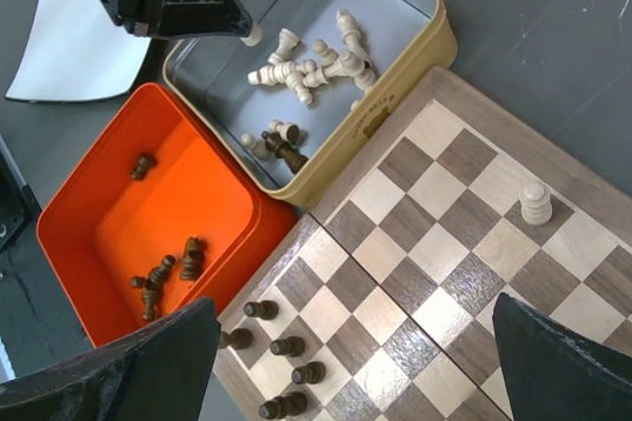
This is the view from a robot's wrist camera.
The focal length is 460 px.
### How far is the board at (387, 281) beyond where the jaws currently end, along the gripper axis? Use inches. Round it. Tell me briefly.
4 inches more.

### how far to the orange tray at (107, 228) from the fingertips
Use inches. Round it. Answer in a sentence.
It measures 16 inches.

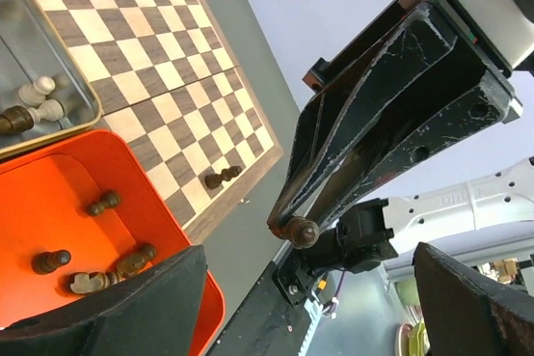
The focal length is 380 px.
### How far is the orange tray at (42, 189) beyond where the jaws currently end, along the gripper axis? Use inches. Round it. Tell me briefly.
4 inches more.

